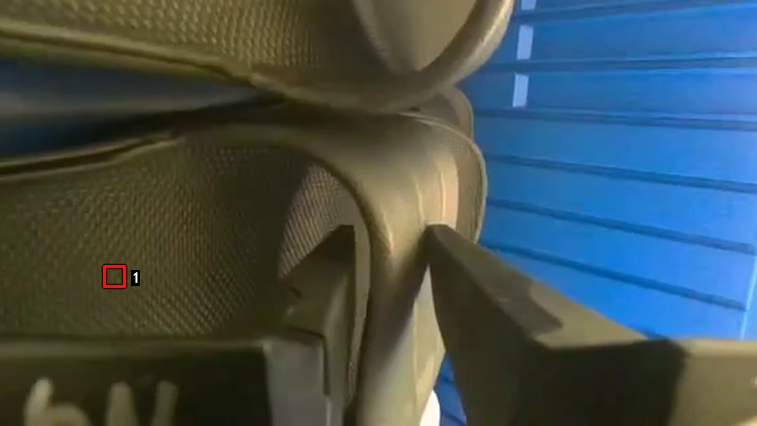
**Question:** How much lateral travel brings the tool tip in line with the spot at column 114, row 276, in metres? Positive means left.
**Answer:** +0.059

